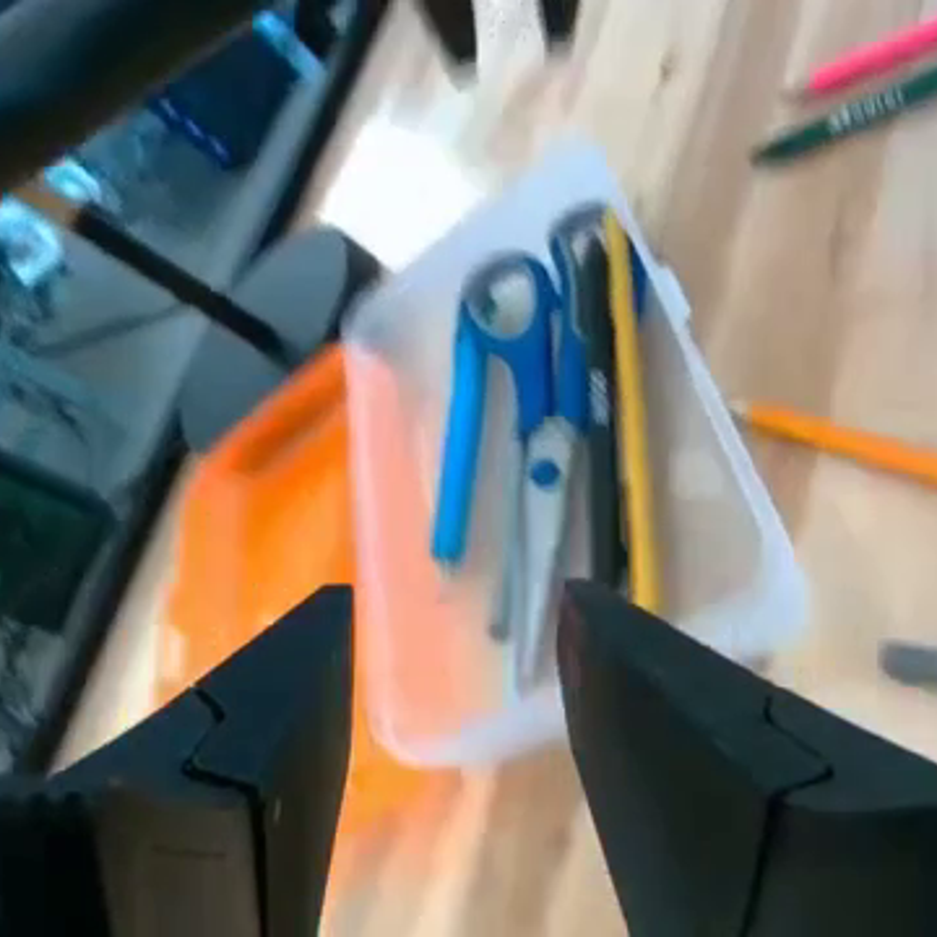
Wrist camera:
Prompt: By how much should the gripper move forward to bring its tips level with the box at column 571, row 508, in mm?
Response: around 172 millimetres

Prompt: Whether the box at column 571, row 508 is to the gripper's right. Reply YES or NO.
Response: YES

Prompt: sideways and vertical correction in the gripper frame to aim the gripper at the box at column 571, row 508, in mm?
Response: right: 54 millimetres and down: 53 millimetres

